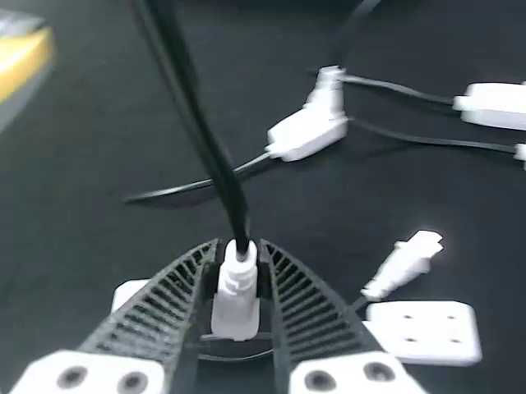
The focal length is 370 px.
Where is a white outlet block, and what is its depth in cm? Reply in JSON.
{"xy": [423, 330], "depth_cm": 19.4}
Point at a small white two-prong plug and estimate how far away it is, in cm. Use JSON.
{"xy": [233, 291], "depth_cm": 12.0}
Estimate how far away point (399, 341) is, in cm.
19.3
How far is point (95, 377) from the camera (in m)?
0.072
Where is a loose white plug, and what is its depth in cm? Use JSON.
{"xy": [408, 255], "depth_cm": 22.5}
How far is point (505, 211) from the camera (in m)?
0.236
